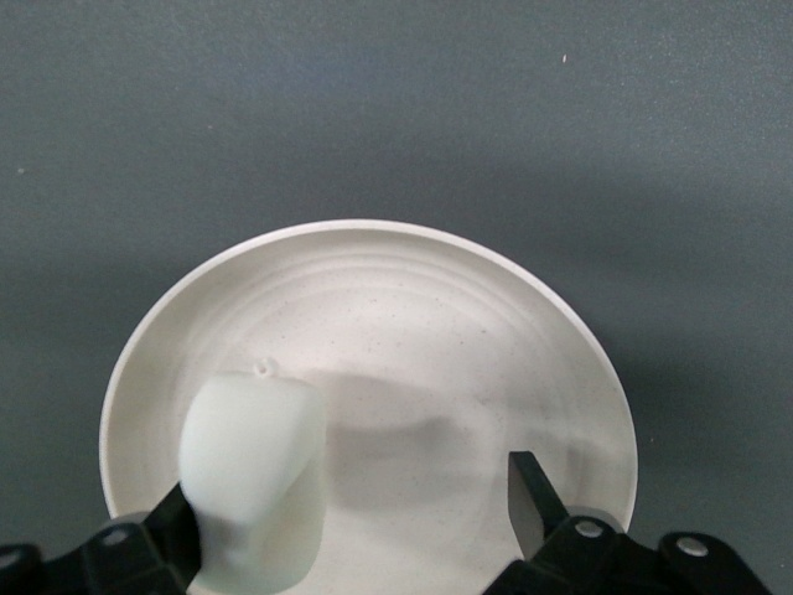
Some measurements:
wrist-cam fingertip alignment to the plate at pixel (409, 336) (cm; use signs: + is left and down): [-1.4, -4.8]
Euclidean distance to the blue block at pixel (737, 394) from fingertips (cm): not in view
